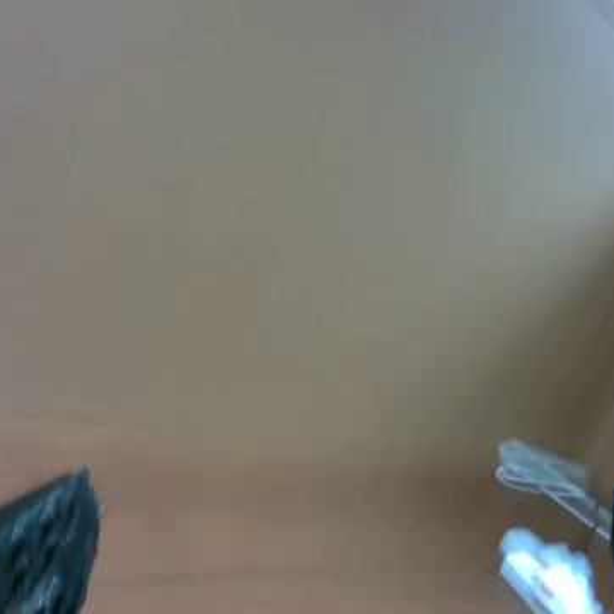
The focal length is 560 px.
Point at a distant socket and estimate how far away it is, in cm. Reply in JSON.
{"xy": [555, 577], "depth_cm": 64.0}
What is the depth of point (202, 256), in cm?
61.4
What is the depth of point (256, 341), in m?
0.684
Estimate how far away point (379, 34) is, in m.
0.613
